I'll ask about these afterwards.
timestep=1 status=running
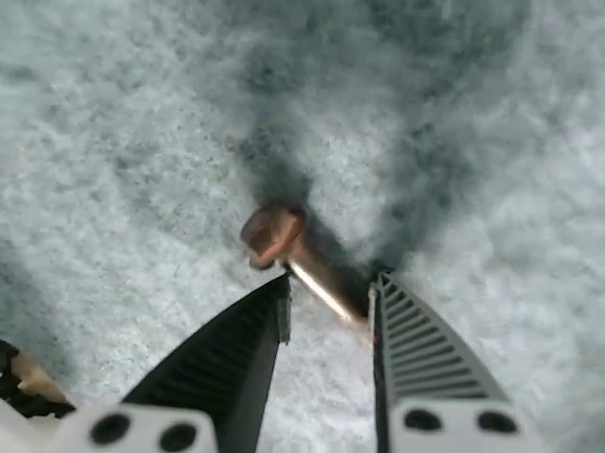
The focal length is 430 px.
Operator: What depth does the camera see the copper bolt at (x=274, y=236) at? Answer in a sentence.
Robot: Along the camera's viewing axis, the copper bolt at (x=274, y=236) is 11.2 centimetres out.
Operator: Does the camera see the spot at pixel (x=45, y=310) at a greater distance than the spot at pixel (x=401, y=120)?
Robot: yes
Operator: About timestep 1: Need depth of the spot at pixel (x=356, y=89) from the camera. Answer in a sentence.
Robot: The spot at pixel (x=356, y=89) sits 9.8 centimetres from the camera.
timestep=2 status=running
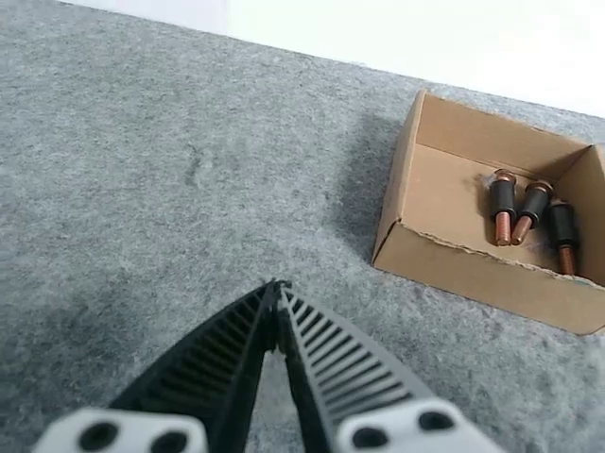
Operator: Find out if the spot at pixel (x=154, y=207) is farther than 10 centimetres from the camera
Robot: yes
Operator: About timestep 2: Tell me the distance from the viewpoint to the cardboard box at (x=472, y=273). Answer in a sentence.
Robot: The distance between the lens and the cardboard box at (x=472, y=273) is 25.4 centimetres.
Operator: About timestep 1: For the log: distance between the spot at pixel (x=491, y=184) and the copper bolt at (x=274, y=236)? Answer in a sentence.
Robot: The distance separating the spot at pixel (x=491, y=184) and the copper bolt at (x=274, y=236) is roughly 5.6 centimetres.
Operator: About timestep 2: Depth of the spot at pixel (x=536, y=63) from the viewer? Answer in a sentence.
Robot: The camera is separated from the spot at pixel (x=536, y=63) by 43.6 centimetres.
